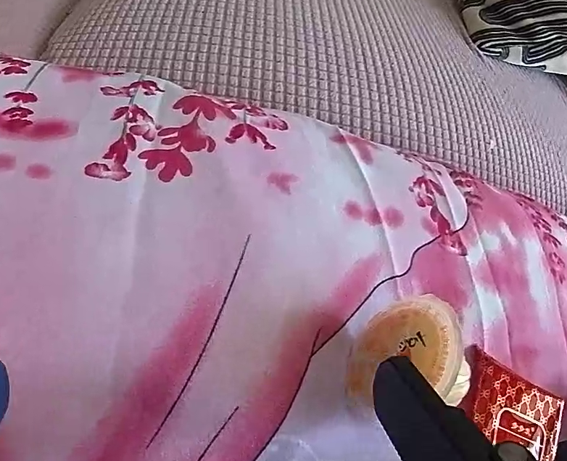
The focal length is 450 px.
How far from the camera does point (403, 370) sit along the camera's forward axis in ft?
0.349

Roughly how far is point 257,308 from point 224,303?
1.2 cm

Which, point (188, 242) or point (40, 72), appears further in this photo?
point (40, 72)

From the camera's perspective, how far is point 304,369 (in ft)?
0.501

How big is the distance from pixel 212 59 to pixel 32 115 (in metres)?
0.122

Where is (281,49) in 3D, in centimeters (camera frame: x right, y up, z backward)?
(0.3, 11.8, -27.7)

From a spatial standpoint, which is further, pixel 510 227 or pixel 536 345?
pixel 510 227

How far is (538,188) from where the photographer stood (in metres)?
0.300

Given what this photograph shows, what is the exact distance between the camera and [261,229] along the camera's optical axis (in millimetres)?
178

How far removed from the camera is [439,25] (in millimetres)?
365

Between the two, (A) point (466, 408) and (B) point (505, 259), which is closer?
(A) point (466, 408)

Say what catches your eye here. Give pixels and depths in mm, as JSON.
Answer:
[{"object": "cup", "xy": [408, 341], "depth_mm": 147}, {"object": "red packet", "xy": [517, 414], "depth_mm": 161}]

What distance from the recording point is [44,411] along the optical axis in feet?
0.361

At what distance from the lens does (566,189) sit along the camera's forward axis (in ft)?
1.012

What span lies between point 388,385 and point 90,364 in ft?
0.290

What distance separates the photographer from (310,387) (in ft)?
0.492

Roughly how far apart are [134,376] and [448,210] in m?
0.176

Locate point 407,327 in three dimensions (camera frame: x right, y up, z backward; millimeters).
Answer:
(44, -33, -151)
